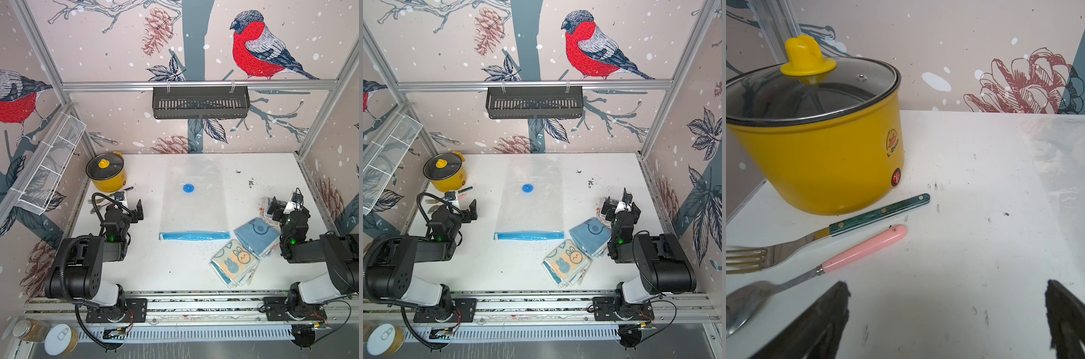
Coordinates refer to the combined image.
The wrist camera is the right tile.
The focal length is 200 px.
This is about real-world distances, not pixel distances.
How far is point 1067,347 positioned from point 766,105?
241mm

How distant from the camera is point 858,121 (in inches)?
7.37

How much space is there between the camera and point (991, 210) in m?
0.23

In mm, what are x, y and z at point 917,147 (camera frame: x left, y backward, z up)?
(-23, -345, 53)

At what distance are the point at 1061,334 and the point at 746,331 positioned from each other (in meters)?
0.23

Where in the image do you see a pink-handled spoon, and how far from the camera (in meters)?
(799, 279), 0.213 meters

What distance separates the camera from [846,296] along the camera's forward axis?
10.5 centimetres

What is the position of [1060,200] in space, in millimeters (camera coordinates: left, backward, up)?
(-202, -229, -26)

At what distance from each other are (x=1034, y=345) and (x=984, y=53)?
0.43 meters

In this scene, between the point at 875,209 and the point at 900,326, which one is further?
the point at 875,209

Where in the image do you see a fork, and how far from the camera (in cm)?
(784, 248), 23.9 cm

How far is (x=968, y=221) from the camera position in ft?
0.75

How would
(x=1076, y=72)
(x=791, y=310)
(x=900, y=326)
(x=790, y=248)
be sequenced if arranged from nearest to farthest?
(x=900, y=326) < (x=791, y=310) < (x=790, y=248) < (x=1076, y=72)

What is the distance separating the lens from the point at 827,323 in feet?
0.29

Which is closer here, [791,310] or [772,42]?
[791,310]

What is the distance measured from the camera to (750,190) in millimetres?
381

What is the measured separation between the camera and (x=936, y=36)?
374 mm

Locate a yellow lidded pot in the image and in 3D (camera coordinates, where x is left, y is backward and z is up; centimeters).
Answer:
[821,149], at (6.9, -19.0, 2.4)

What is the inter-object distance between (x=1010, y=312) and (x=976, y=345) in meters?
0.04

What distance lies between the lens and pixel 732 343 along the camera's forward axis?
0.613 ft
